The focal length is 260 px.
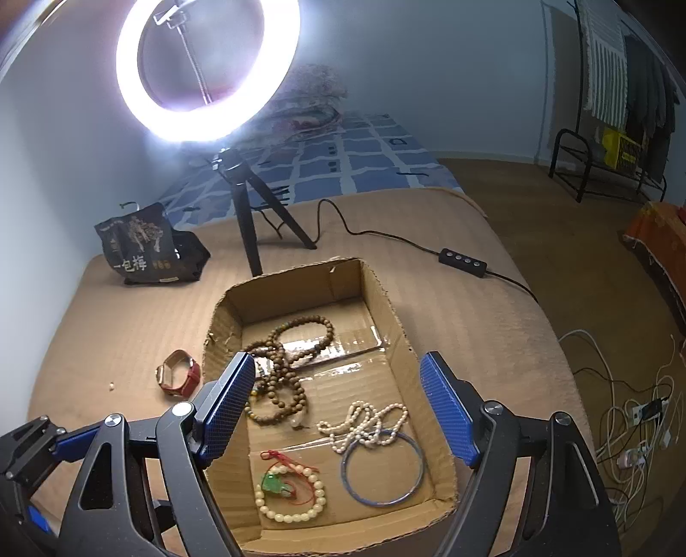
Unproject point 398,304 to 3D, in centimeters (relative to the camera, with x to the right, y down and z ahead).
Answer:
(7.3, 2.3, 31.3)

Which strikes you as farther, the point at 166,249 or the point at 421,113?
the point at 421,113

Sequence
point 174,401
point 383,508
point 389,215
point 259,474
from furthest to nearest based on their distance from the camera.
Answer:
point 389,215
point 174,401
point 259,474
point 383,508

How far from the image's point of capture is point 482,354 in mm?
247

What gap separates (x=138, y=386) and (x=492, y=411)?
0.393 metres

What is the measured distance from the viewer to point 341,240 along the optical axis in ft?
1.378

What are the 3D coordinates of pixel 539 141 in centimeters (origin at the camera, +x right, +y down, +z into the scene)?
(143.1, -102.3, 125.0)

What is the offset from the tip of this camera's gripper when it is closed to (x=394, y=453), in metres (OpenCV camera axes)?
(0.048, 0.108, 0.061)

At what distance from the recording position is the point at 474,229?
0.401 metres

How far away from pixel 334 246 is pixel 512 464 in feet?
1.267

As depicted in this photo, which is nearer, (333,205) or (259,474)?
(259,474)

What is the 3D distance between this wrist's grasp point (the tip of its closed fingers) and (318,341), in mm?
157

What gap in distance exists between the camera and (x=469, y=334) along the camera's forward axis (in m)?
0.266

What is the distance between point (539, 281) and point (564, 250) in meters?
0.289

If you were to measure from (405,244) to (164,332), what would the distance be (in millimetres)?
393

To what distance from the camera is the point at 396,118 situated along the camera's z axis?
4.280 feet

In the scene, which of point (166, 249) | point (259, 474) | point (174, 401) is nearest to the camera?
point (259, 474)

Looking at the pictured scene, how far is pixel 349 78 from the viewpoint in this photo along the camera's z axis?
44.20 inches

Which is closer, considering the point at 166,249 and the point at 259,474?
the point at 259,474

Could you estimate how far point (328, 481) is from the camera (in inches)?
7.06

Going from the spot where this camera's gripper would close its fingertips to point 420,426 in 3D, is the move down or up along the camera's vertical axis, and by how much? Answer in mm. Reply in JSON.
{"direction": "down", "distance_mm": 82}

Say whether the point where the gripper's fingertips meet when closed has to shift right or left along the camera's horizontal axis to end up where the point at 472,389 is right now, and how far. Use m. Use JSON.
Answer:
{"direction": "right", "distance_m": 0.049}

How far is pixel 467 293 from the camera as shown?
0.307 m

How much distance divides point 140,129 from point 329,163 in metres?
0.782

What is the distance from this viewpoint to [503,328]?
0.263 m

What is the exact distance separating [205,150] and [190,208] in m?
0.474

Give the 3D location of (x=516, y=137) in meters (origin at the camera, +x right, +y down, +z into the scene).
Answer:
(1.217, -1.006, 1.285)
